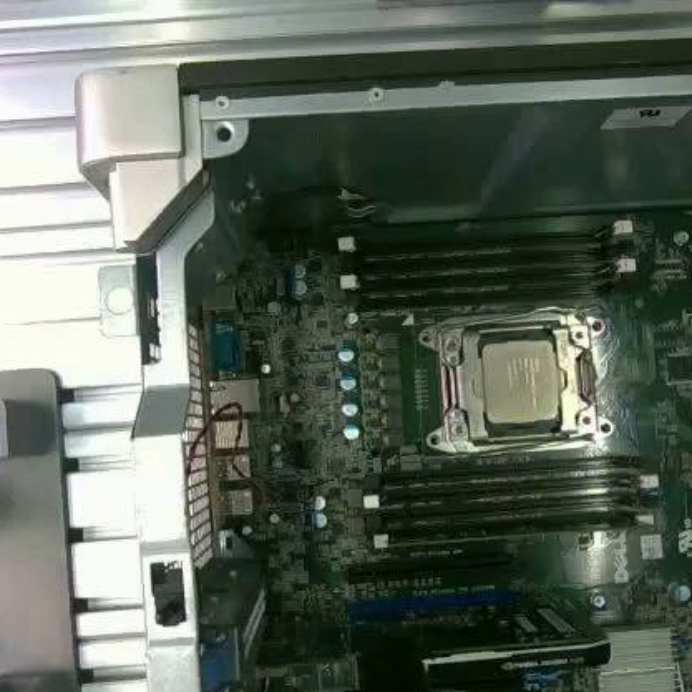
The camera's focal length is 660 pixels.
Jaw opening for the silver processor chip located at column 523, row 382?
Around 4.1 cm across.
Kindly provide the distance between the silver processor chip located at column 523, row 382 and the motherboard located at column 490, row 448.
The distance is about 4.0 cm.
